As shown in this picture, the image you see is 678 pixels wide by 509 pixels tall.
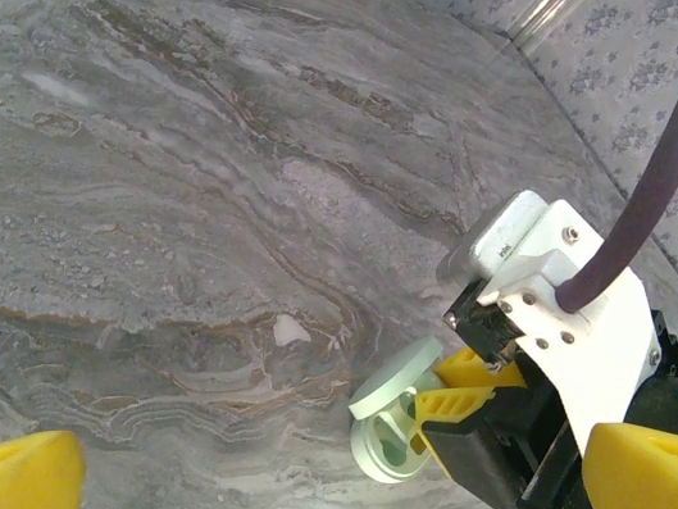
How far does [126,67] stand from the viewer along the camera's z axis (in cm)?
30.3

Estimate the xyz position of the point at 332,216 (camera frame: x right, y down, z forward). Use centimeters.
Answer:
(-0.4, -2.5, 33.3)

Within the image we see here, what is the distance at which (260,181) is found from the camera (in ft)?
1.028

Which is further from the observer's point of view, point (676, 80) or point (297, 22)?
point (676, 80)

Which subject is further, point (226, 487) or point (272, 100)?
point (272, 100)

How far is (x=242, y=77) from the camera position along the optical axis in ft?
1.185

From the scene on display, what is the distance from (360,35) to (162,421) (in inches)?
16.94

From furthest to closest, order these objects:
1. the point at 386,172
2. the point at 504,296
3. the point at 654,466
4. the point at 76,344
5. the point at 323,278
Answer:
the point at 386,172, the point at 323,278, the point at 76,344, the point at 504,296, the point at 654,466

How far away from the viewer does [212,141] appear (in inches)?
12.16

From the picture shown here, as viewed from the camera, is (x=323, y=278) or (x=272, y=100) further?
(x=272, y=100)

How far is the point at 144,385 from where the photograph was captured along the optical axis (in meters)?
0.207

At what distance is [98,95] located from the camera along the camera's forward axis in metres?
0.279

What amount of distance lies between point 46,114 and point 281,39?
0.223 metres

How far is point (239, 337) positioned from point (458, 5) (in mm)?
683

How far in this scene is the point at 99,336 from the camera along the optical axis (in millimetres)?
208

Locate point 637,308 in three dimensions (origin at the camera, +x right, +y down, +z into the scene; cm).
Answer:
(9.8, 1.8, 16.6)

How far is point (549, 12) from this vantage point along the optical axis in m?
0.806

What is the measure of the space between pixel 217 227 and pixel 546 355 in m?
0.186

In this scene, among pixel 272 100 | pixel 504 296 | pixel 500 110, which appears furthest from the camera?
pixel 500 110

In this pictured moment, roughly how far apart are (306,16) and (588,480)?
464 mm

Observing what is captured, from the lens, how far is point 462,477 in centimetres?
21.7

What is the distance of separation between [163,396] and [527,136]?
535mm

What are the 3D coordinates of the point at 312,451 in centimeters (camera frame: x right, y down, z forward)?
(-1.3, 9.3, 23.3)
